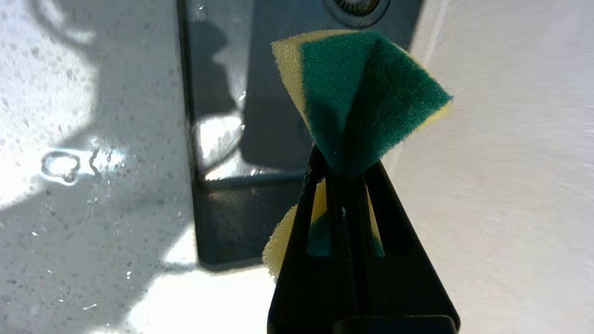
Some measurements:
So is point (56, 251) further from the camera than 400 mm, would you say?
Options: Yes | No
No
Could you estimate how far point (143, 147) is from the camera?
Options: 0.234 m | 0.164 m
0.234 m
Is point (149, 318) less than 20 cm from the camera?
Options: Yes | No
No
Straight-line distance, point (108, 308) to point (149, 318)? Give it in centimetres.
2.7 cm
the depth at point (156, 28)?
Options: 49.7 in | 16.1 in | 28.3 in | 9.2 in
9.2 in
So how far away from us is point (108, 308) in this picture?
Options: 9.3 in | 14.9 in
9.3 in
